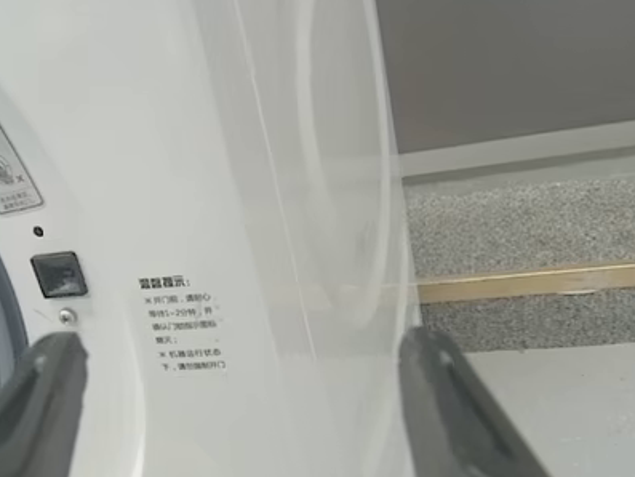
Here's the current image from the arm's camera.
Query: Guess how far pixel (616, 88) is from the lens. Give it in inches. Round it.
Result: Approx. 47 inches.
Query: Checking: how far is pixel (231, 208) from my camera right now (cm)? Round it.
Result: Approx. 31 centimeters.
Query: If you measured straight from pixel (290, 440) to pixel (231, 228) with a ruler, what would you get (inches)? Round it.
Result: Approx. 4 inches.
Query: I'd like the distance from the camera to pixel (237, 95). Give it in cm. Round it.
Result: Approx. 31 centimeters.
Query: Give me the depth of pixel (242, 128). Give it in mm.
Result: Approx. 311 millimeters.
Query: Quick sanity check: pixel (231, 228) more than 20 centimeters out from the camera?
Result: Yes.
